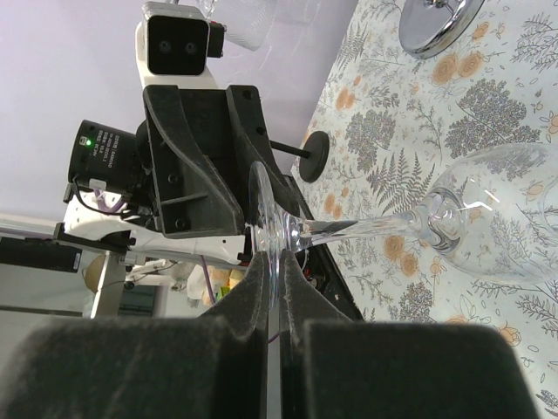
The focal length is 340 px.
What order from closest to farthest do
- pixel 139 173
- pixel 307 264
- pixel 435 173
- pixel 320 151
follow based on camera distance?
pixel 139 173 < pixel 435 173 < pixel 307 264 < pixel 320 151

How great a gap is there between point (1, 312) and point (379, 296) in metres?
3.427

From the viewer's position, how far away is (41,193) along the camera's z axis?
0.855 metres

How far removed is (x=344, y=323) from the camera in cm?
3.4

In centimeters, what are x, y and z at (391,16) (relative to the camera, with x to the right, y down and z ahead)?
(19.3, -33.8, 58.3)

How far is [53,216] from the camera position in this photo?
2.939 ft

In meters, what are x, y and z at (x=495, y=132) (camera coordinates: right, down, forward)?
(0.225, -0.084, 0.352)

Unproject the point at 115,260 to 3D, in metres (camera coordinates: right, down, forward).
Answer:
(-0.526, 0.151, 1.093)

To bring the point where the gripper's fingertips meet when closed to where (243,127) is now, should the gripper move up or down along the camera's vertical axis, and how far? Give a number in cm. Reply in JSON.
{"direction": "up", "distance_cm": 7.5}

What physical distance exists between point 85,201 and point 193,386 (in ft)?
1.633

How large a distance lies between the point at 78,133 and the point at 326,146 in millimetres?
517

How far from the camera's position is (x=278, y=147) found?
72.7 centimetres

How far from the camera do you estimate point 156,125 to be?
0.701 ft

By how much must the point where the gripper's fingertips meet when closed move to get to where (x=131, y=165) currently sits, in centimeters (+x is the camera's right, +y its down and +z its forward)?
(-12.4, -6.0, 14.0)

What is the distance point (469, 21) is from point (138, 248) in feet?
1.929

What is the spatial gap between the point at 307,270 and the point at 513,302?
1.326ft

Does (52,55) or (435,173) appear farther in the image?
(52,55)

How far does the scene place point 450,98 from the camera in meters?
0.419

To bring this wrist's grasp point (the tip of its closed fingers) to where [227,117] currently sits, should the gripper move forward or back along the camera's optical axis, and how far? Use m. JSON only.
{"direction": "forward", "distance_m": 0.085}

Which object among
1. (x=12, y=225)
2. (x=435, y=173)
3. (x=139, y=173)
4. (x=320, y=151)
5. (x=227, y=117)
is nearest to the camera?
(x=227, y=117)

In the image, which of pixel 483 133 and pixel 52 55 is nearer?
pixel 483 133

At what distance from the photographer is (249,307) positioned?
3.31 inches

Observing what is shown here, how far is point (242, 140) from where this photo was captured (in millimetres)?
218

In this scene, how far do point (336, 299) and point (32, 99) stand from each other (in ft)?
2.507

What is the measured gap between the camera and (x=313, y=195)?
740 mm

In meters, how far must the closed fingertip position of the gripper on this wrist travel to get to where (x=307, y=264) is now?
0.537

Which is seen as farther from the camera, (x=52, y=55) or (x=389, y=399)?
(x=52, y=55)
